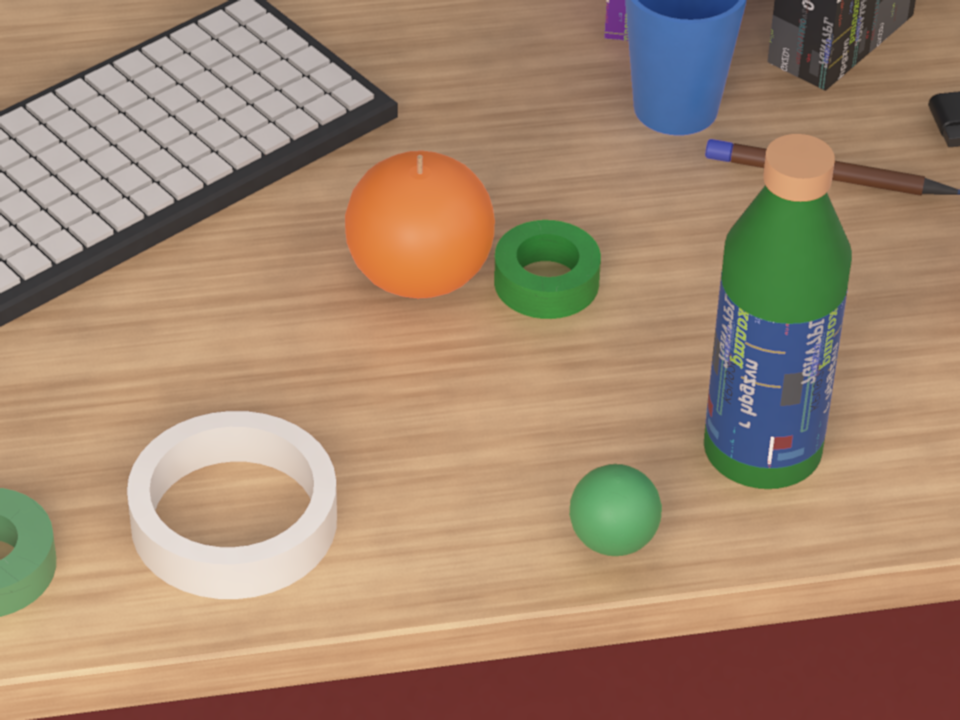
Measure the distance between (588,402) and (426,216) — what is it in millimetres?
121

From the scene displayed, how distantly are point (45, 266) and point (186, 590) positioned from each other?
218 mm

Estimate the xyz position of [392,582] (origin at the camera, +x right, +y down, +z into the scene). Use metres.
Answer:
(-0.040, 0.102, 1.292)

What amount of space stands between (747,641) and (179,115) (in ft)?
2.895

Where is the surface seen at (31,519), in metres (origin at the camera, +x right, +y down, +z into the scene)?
(-0.206, 0.073, 1.290)

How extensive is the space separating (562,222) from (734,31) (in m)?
0.142

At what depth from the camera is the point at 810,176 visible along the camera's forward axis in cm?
121.9

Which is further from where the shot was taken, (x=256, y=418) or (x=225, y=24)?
(x=225, y=24)

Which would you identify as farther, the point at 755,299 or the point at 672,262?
the point at 672,262

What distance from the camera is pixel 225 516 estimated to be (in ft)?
4.327

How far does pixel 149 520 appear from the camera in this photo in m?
1.284

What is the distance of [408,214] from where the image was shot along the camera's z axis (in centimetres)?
137.8

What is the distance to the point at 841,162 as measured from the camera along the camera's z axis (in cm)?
149.1

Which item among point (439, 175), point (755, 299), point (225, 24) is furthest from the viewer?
point (225, 24)

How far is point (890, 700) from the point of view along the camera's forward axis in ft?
7.146

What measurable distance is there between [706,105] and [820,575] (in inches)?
12.51

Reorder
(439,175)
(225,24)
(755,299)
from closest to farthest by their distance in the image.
1. (755,299)
2. (439,175)
3. (225,24)

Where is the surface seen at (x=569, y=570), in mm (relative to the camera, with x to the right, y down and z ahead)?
(41, 97, 1299)

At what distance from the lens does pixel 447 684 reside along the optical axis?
7.157 feet

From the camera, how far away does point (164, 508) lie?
4.337 ft

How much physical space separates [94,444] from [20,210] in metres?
0.158

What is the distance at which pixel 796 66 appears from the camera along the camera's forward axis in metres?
1.553
